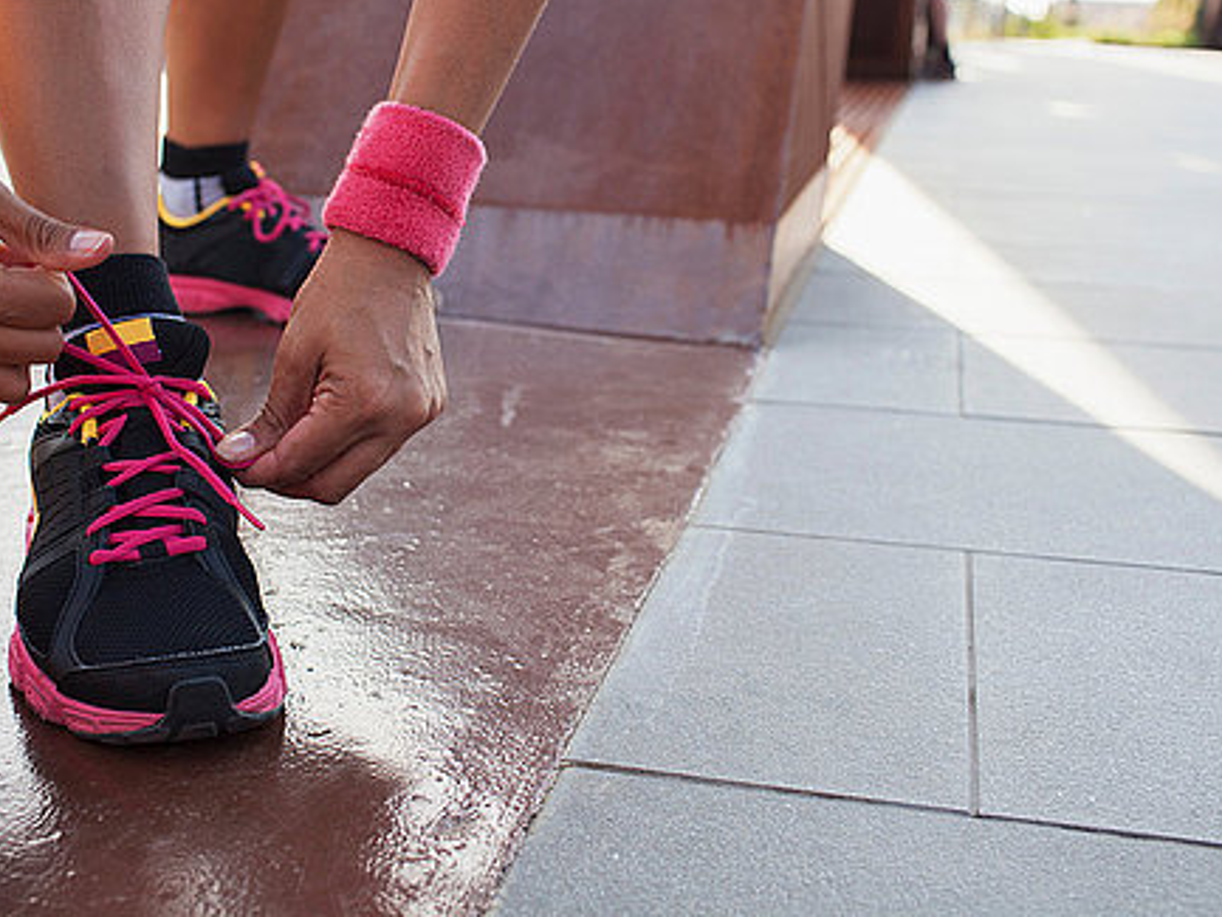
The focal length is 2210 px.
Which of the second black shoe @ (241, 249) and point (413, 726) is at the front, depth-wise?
point (413, 726)

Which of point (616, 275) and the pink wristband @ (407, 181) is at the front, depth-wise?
pink wristband @ (407, 181)

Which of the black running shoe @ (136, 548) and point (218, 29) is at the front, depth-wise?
black running shoe @ (136, 548)

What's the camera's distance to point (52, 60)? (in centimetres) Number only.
90.6

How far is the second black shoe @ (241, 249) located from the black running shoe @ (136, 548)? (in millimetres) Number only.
612

